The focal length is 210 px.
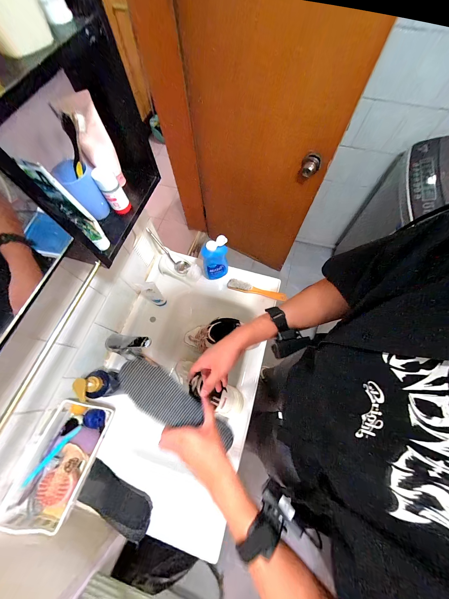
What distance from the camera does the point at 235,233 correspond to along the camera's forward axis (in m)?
1.631

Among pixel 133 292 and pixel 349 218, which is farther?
pixel 349 218

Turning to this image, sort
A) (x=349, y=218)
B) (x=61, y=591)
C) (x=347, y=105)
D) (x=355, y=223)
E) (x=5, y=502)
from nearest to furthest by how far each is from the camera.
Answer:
(x=61, y=591), (x=5, y=502), (x=347, y=105), (x=355, y=223), (x=349, y=218)

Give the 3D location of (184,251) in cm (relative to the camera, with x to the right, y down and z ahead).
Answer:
(-43.4, -52.2, 229.3)

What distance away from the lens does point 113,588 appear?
409 millimetres

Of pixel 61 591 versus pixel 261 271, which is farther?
pixel 261 271

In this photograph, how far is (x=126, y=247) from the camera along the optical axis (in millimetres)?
641

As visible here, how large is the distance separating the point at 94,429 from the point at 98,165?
0.619m

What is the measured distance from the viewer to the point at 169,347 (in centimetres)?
100.1

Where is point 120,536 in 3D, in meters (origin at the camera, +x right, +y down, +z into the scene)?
(-0.252, 0.571, 0.511)

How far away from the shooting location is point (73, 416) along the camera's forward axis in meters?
0.562

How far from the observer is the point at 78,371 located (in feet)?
1.910

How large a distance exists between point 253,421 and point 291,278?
50.29 inches

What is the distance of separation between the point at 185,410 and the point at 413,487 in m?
0.360

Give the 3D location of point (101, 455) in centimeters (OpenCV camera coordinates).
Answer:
(-34.9, 44.1, 60.0)

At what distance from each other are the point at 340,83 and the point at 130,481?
1147 millimetres

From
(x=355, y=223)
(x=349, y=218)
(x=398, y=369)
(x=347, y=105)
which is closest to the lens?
(x=398, y=369)

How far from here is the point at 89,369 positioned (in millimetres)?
615

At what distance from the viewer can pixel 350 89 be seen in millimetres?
561

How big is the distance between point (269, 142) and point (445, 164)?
2.489 feet

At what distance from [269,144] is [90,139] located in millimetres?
591

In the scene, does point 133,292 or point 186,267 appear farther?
point 186,267

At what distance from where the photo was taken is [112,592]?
399 millimetres
